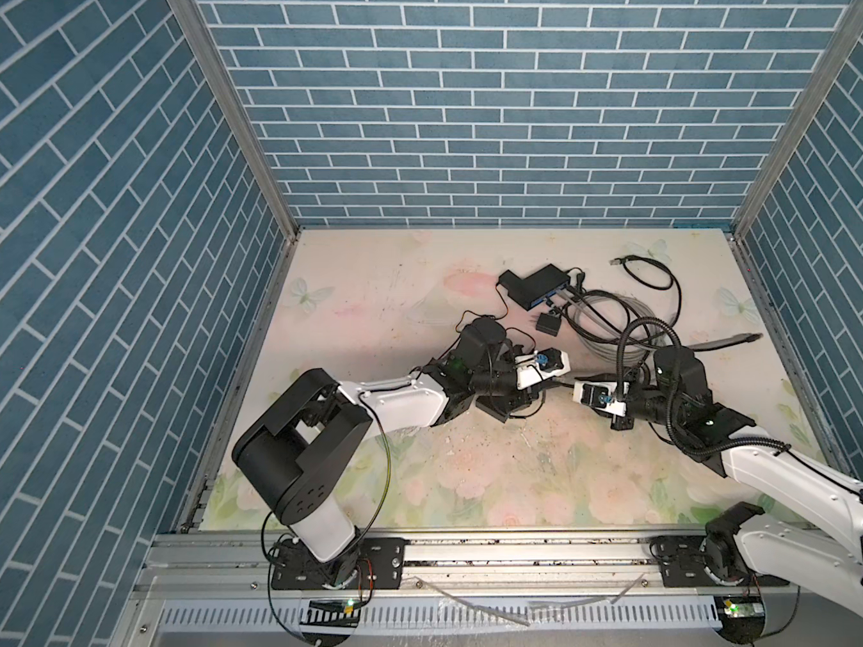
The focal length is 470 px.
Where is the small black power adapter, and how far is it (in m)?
(548, 323), 1.037 m
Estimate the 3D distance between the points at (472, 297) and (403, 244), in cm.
25.4
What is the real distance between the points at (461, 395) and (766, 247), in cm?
90.0
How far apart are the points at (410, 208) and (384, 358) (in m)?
0.413
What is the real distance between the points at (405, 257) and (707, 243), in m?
0.786
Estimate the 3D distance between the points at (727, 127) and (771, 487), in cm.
78.6
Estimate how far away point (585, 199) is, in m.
1.215
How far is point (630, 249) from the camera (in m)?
1.203
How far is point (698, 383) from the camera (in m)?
0.658
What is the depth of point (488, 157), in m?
1.109
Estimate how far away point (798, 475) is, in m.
0.523
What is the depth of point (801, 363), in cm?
104.4
